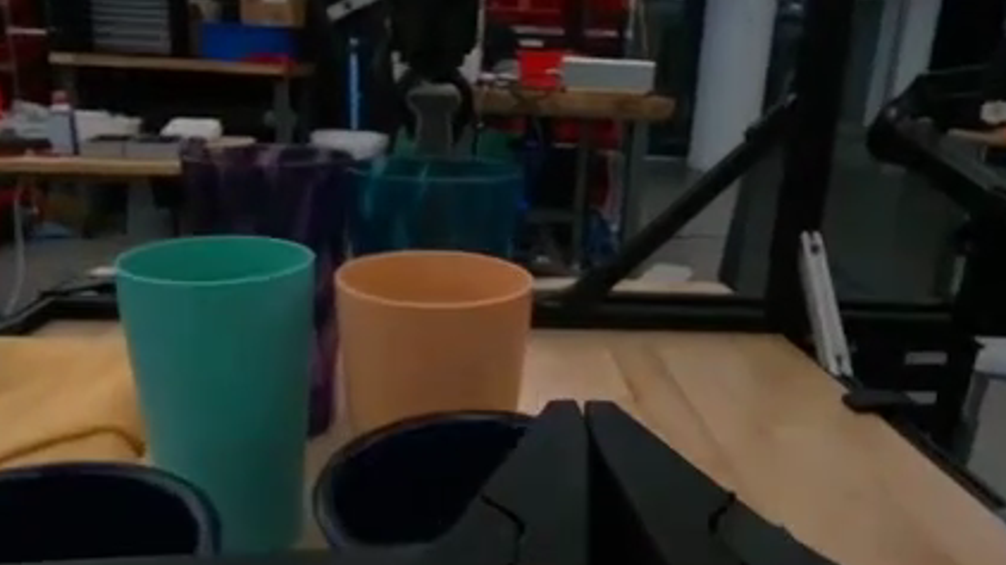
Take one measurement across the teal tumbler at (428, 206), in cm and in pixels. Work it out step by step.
Physical size ≈ 8.4 cm
Opposite edges: (354, 204), (521, 209)
Apparent size = sqrt((521 - 354)^2 + (209 - 204)^2) = 167 px
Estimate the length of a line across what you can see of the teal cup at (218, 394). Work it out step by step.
Physical size ≈ 6.3 cm
Opposite edges: (139, 394), (306, 394)
Apparent size = 306 - 139 = 167 px
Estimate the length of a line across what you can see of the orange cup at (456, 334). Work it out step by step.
Physical size ≈ 7.1 cm
Opposite edges: (343, 344), (528, 329)
Apparent size = sqrt((528 - 343)^2 + (344 - 329)^2) = 186 px
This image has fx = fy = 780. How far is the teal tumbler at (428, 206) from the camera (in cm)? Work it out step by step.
Depth = focal length * physical size / apparent size = 780 * 8.4 / 167 = 39.2 cm
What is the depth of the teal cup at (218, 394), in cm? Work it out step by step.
Depth = focal length * physical size / apparent size = 780 * 6.3 / 167 = 29.4 cm
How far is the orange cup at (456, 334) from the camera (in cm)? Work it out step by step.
Depth = focal length * physical size / apparent size = 780 * 7.1 / 186 = 29.8 cm
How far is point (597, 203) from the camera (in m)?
4.002
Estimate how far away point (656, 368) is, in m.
0.696
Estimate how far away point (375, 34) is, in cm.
56.9
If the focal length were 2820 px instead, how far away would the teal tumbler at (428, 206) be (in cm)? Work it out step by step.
Depth = focal length * physical size / apparent size = 2820 * 8.4 / 167 = 141.8 cm
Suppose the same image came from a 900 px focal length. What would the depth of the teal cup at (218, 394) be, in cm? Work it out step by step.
Depth = focal length * physical size / apparent size = 900 * 6.3 / 167 = 34.0 cm
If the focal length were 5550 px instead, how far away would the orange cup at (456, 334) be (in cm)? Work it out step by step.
Depth = focal length * physical size / apparent size = 5550 * 7.1 / 186 = 211.9 cm
